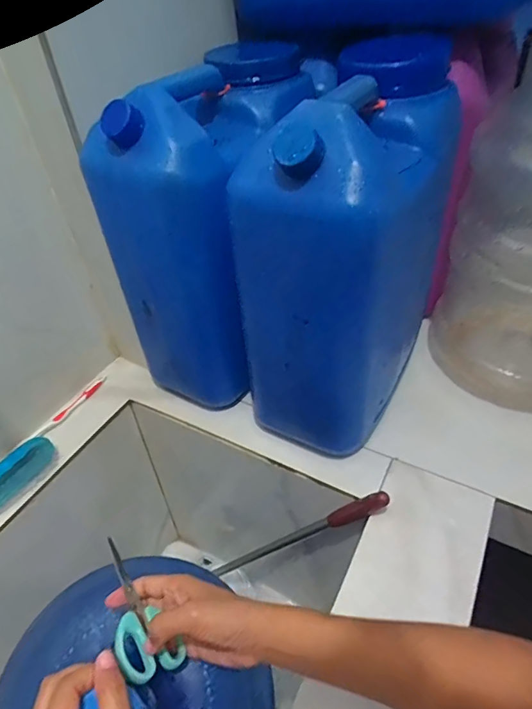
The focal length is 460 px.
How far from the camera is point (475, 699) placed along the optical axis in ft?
1.04

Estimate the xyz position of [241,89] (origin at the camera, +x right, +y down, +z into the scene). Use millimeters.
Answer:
(-30, -326, 562)

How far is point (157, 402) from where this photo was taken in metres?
0.72

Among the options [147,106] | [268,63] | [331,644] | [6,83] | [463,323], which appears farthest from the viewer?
[463,323]

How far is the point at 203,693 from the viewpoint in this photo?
40.4cm

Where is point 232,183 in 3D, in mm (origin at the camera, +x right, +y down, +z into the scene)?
(-31, -159, 424)

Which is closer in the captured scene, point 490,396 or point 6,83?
point 6,83

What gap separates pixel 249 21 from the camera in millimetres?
640

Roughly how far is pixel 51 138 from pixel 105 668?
22.51 inches

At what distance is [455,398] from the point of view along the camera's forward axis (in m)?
0.71

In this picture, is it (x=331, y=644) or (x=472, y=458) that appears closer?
(x=331, y=644)

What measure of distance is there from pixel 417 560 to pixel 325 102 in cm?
49.8

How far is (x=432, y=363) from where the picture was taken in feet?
2.38

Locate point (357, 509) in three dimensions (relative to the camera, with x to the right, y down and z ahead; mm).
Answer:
(113, 190, 561)

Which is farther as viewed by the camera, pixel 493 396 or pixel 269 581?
pixel 269 581

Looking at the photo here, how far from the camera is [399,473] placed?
23.41 inches

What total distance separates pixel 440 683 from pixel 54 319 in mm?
606

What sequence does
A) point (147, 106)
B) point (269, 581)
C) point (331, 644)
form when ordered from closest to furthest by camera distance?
point (331, 644) < point (147, 106) < point (269, 581)

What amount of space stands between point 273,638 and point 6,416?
0.47 meters

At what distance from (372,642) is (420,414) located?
1.377 ft

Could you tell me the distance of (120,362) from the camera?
30.25 inches

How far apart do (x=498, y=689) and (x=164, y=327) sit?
48.5 centimetres

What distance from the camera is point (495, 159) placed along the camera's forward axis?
51.0cm
